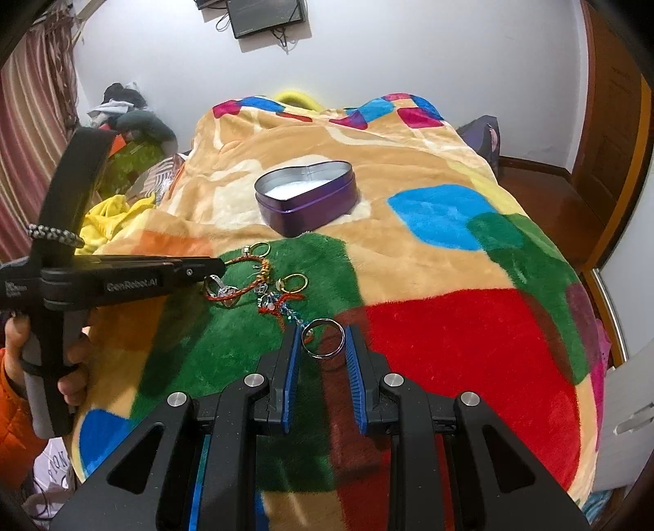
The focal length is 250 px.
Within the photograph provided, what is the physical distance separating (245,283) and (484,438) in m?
0.172

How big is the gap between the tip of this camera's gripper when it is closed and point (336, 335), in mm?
12

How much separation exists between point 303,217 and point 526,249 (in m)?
0.194

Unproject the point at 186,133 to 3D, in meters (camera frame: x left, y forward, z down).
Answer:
(0.941, 1.429, -0.972)

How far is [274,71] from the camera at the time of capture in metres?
1.105

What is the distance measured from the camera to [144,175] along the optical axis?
1.016 metres

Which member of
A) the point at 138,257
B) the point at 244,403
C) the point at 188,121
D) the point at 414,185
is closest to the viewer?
the point at 244,403

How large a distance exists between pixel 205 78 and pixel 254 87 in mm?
348

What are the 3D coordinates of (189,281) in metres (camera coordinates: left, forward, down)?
(0.091, 0.162, 0.008)

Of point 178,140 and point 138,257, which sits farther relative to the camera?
point 178,140

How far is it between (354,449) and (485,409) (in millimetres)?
65

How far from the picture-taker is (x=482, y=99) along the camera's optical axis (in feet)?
3.299

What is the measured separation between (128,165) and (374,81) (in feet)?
5.214

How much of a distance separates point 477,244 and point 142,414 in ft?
0.847

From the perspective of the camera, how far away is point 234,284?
184mm

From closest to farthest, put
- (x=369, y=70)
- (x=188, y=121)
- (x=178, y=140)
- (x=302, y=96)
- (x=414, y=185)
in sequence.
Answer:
(x=414, y=185), (x=369, y=70), (x=302, y=96), (x=188, y=121), (x=178, y=140)

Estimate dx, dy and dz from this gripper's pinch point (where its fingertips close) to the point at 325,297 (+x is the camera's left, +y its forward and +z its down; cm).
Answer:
(-0.4, 2.7, -2.0)

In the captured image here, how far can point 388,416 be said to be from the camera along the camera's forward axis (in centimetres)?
6.6

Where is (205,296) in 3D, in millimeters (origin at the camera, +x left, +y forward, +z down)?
(85, 178, 20)

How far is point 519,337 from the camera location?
0.344 ft

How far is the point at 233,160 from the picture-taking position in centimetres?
36.0

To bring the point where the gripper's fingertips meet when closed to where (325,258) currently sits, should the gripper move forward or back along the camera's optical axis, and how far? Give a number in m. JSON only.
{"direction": "forward", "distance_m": 0.048}

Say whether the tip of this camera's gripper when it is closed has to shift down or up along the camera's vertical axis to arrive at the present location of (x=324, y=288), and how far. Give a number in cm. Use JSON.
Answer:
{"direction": "up", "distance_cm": 2.5}

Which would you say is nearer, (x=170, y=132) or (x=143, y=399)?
(x=143, y=399)

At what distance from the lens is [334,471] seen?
8.8 centimetres

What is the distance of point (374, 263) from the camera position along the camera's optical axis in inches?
6.27
